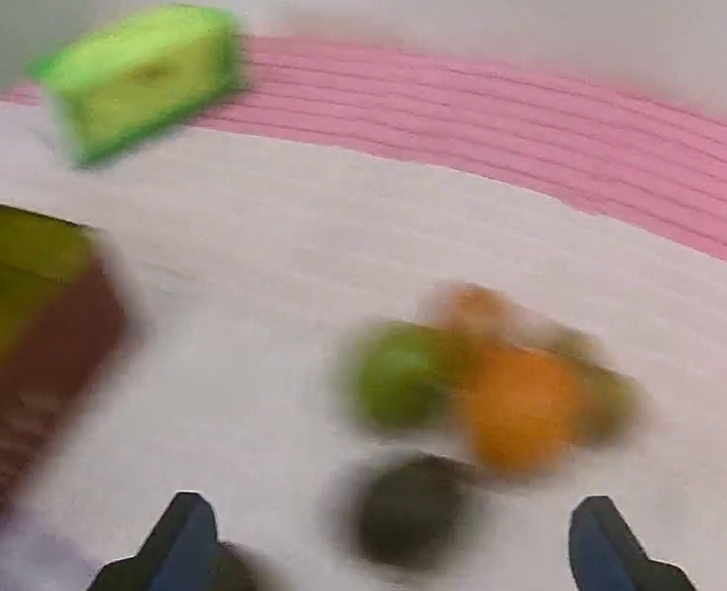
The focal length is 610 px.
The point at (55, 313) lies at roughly 19.7 cm from the camera.
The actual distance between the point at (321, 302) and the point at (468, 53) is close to 26.2 cm.
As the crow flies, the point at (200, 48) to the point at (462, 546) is 33.4 cm.
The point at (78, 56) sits 34.6 cm from the camera.
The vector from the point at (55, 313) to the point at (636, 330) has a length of 21.9 cm.
